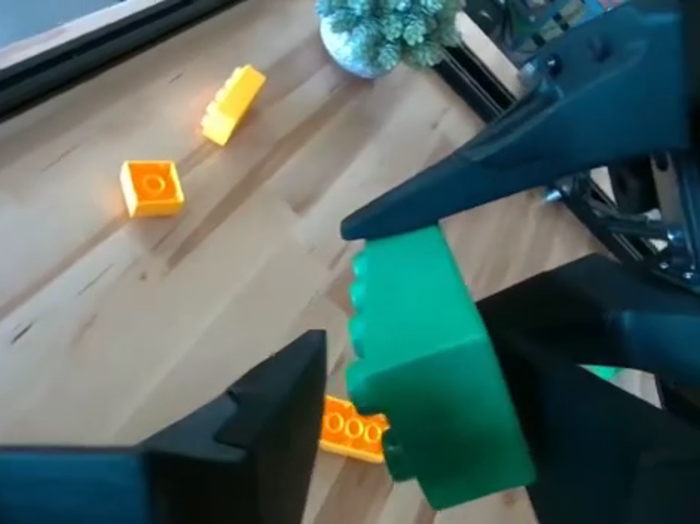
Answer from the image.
The yellow block at x=150, y=183 is located 28.8 cm from the end effector's fingertips.
The end-effector-frame vertical offset from the gripper line to the orange-yellow block at x=237, y=95 comes out to 5.7 cm up.
The forward distance from the fingertips along the gripper's axis to the orange-yellow block at x=237, y=95 is 31.9 cm.
Distance from the claw tips to the green block at x=424, y=377 is estimated at 2.8 cm.
